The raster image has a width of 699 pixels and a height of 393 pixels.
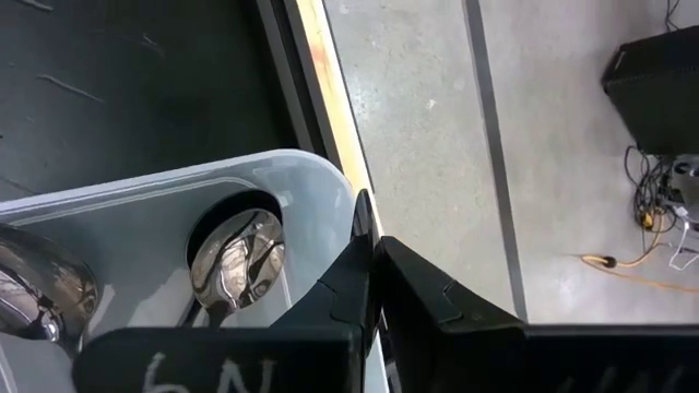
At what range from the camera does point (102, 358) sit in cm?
3.3

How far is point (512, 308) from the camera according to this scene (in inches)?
60.00

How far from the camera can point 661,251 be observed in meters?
2.092

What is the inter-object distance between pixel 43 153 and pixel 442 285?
17.5 cm

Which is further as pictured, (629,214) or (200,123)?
(629,214)

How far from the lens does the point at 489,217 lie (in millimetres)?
1416

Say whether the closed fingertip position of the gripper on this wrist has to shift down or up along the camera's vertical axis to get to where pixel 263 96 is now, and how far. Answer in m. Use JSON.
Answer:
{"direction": "up", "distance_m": 0.072}

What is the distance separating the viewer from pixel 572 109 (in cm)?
161.3

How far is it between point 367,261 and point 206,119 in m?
0.134

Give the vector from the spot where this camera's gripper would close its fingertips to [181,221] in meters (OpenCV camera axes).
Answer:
(-0.093, -0.006, 0.067)

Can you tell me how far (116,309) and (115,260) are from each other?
0.078ft

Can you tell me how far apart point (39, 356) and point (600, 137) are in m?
2.112

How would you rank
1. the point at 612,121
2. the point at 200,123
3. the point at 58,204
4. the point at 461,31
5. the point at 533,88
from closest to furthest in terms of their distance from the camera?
the point at 58,204 < the point at 200,123 < the point at 461,31 < the point at 533,88 < the point at 612,121

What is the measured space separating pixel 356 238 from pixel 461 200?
1.304 meters

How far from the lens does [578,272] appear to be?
5.669 feet

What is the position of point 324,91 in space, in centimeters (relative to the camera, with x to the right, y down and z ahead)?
(-1.3, -5.6, 19.2)

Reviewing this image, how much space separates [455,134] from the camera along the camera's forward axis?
130.4cm

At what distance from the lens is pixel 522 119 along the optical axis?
1.462 meters

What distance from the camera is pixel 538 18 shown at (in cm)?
147.2

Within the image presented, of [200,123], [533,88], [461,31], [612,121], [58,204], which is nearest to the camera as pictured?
[58,204]

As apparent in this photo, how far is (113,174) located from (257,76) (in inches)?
3.35

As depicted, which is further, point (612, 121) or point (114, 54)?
point (612, 121)

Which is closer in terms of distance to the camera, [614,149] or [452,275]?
[452,275]

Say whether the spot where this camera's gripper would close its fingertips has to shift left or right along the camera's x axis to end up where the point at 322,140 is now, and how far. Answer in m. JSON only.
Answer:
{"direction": "left", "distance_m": 0.025}

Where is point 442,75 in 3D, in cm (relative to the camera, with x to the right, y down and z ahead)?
(33.3, -42.4, 125.8)

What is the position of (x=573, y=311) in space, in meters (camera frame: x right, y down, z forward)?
(1.110, 0.574, 1.737)

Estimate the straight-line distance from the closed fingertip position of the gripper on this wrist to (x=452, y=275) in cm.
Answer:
132.4
